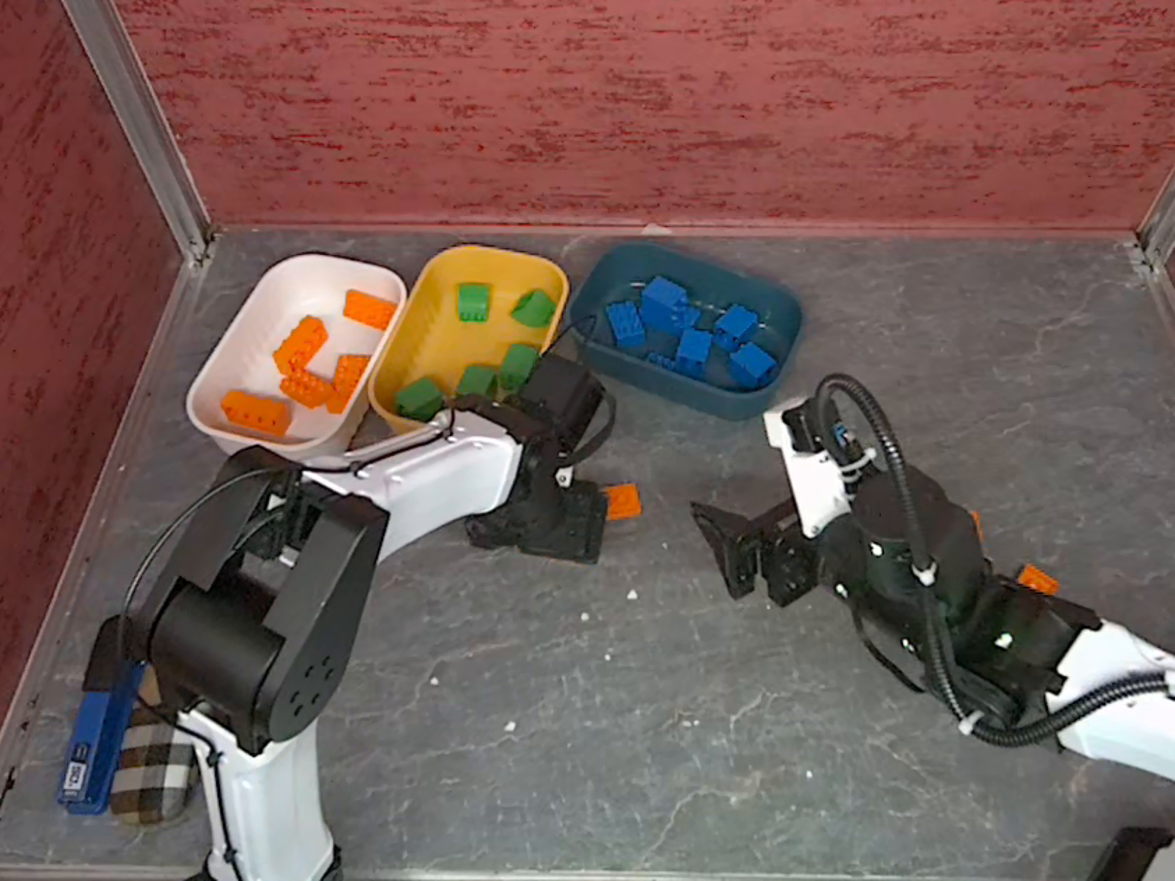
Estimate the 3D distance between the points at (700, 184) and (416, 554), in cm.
54.1
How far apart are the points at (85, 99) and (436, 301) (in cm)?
41.6
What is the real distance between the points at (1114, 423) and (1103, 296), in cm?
17.5
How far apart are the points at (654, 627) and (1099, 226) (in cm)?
77.2
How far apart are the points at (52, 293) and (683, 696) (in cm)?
71.5
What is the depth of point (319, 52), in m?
1.072
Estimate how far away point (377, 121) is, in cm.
114.8
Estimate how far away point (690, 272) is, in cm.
112.1
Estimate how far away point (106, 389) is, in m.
1.093
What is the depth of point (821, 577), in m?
0.701
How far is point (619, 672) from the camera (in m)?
0.899
